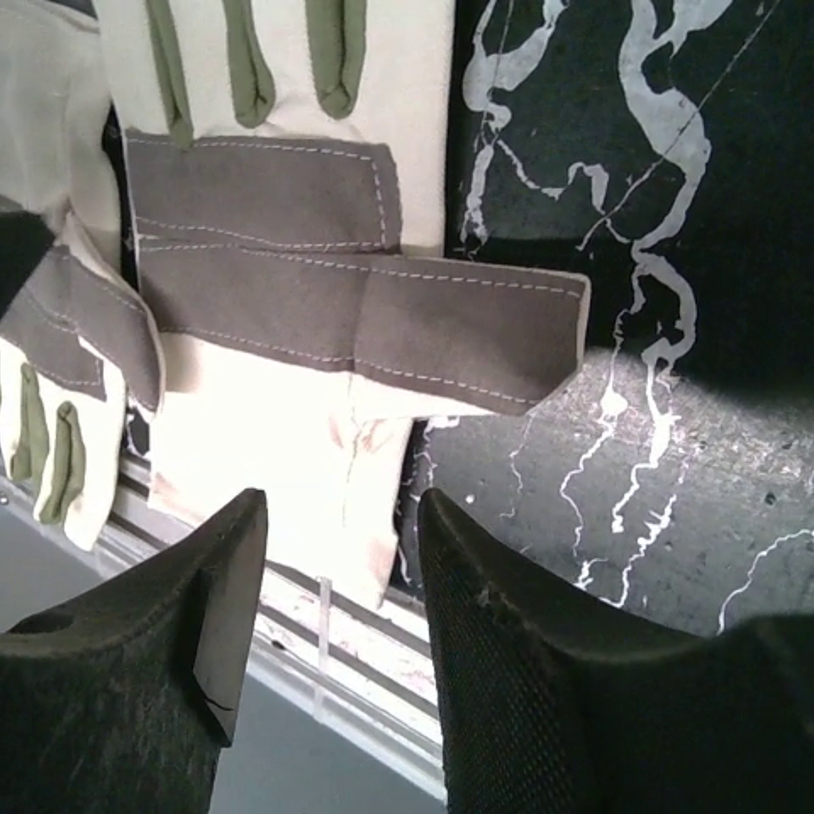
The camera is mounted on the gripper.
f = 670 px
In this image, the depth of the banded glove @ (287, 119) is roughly 8 inches.
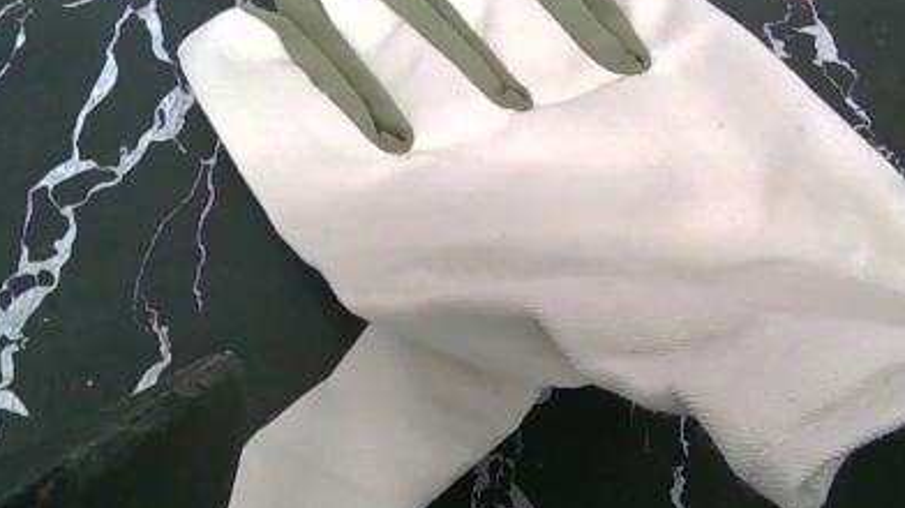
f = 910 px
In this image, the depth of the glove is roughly 9 inches.
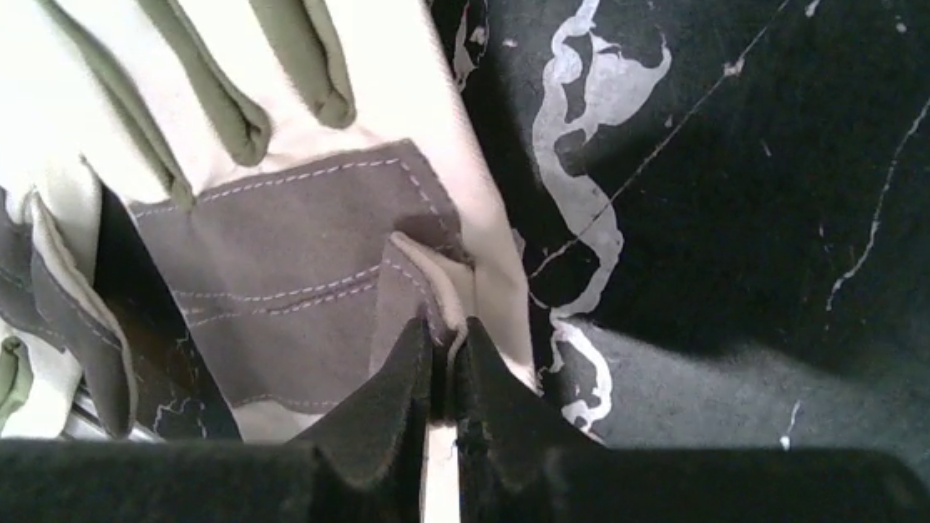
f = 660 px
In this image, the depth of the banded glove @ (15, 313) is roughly 11 inches.
